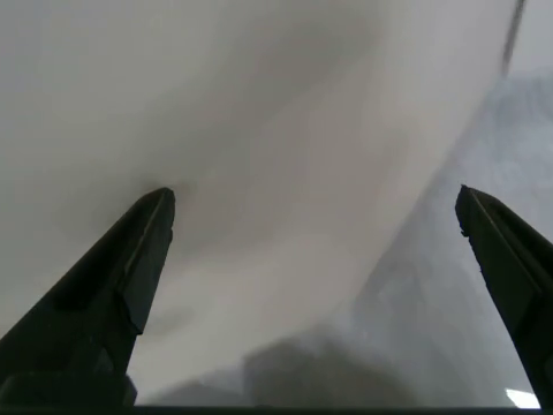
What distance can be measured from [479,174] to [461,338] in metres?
0.264

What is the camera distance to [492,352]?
551mm

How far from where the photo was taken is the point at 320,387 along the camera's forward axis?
0.662 meters

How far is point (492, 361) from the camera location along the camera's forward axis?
550 millimetres

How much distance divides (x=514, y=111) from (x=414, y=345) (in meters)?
0.415

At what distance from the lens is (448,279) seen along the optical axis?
1.946ft

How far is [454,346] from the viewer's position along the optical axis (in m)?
0.575

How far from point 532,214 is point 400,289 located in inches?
9.28

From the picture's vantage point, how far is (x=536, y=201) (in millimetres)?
565

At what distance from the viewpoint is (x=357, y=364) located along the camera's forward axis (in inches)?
25.06

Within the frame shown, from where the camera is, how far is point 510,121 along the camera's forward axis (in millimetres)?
591

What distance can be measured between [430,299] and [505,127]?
0.305m

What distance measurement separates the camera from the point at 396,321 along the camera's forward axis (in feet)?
2.029

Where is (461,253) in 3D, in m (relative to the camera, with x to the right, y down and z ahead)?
(0.299, 0.074, 0.594)

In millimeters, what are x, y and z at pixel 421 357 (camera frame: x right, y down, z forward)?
(234, 243, 595)

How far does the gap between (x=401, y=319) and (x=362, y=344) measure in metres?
0.081

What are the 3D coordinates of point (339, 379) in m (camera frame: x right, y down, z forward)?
(0.110, 0.301, 0.648)
